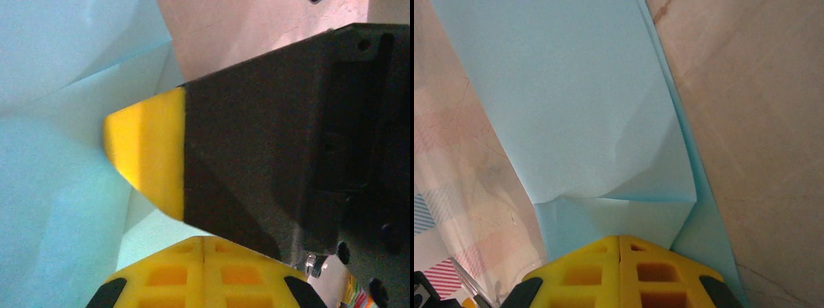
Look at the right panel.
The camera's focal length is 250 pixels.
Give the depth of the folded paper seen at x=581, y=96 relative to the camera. 8.0 centimetres
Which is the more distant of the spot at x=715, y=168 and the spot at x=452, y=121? The spot at x=452, y=121
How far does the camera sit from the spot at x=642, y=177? 7.4 centimetres
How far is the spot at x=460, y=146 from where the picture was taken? 19.8 centimetres
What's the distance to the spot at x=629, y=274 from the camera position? 6.5 centimetres
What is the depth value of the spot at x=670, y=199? 7.0 centimetres
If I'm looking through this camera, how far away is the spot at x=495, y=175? 16.6 centimetres
